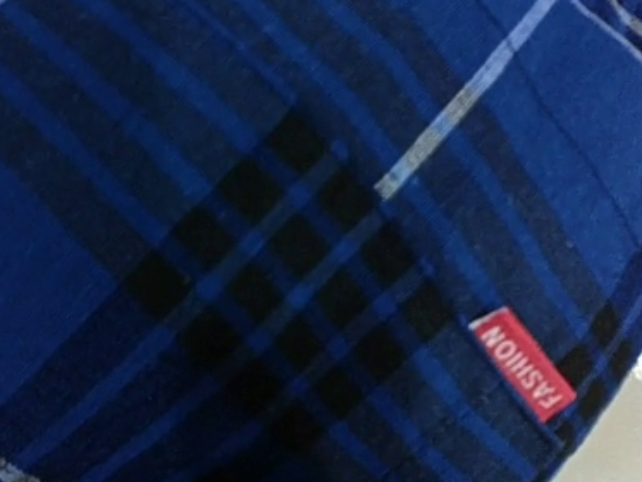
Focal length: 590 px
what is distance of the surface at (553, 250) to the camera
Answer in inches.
3.7 in
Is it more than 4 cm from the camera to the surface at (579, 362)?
yes
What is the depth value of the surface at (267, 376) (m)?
0.087 m
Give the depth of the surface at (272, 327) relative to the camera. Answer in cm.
8.6 cm
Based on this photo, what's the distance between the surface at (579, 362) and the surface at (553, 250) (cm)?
2.0 cm
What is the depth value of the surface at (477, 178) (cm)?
9.2 cm
